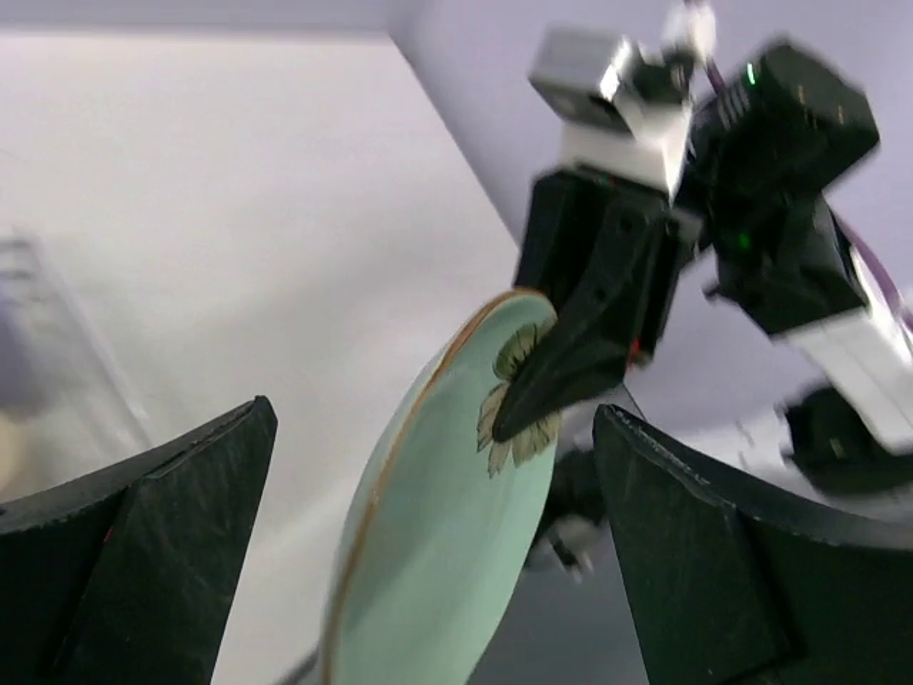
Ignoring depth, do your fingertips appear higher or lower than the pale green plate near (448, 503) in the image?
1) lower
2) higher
2
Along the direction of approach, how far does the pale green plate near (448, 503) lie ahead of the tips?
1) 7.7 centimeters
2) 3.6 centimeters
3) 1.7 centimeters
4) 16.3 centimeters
3
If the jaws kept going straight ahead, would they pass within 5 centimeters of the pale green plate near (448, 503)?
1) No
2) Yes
1
